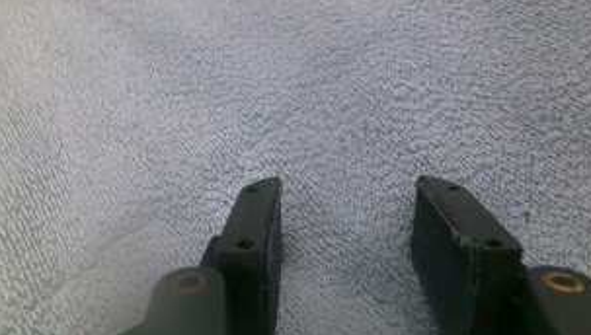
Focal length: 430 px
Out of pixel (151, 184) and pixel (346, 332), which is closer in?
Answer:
Pixel (346, 332)
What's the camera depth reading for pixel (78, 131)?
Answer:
169 millimeters
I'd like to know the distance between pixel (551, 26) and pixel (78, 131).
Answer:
177 millimeters
